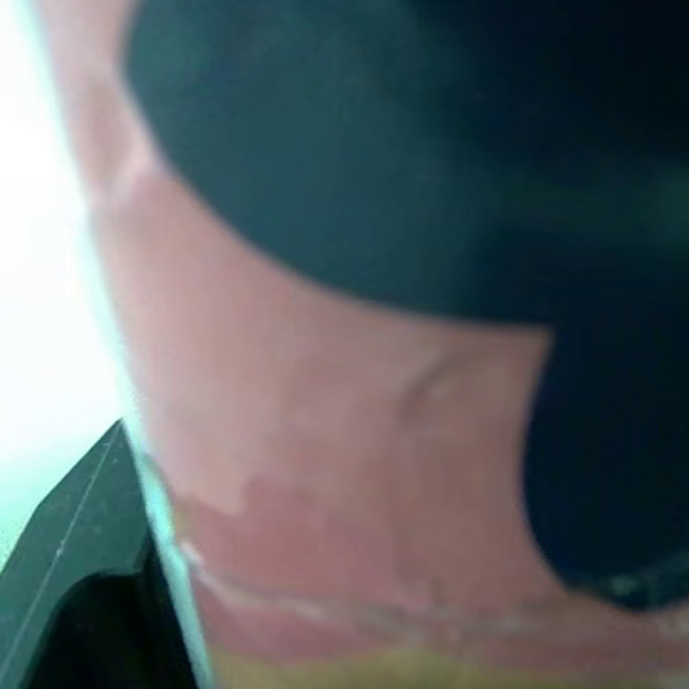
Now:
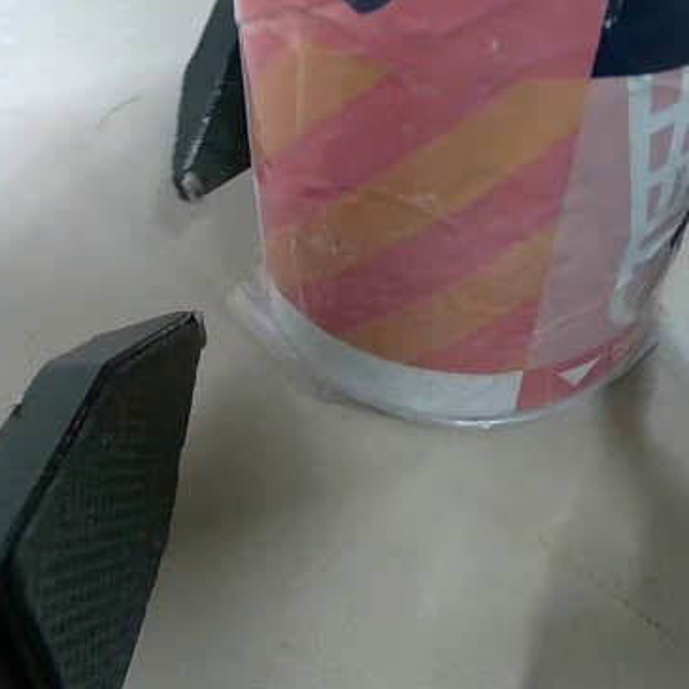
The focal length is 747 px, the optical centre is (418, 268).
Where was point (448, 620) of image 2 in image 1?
out of view
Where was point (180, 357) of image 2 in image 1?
on the gripper
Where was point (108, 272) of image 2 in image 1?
out of view
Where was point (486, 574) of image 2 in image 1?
out of view
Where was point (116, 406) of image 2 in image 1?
on the gripper
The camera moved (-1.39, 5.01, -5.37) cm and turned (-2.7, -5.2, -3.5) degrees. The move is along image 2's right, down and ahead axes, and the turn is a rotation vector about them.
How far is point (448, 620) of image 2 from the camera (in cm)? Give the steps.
Same point in image 1: out of view, so can't triangulate
Depth by eye ~ 8.4 cm
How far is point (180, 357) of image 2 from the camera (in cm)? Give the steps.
Same point in image 1: it moves with the camera, so can't triangulate
Depth by eye ~ 9.5 cm
